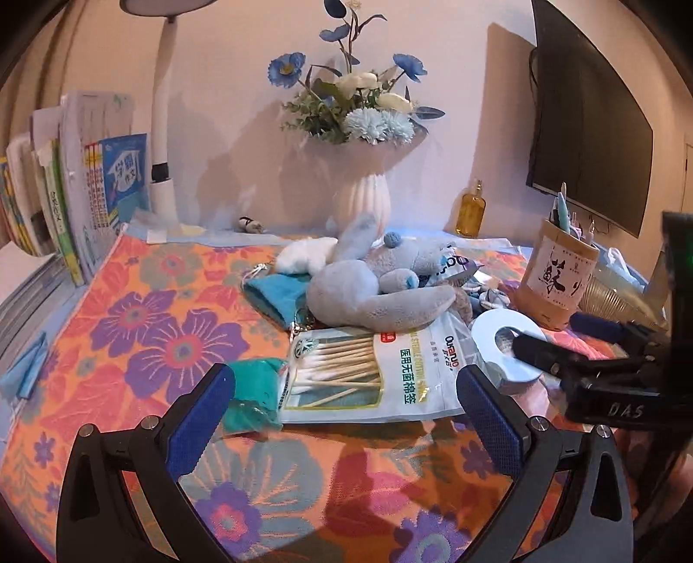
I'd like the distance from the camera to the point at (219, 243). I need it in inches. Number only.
14.7
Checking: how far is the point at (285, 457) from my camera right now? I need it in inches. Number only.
5.3
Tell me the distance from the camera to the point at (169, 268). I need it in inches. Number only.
11.7
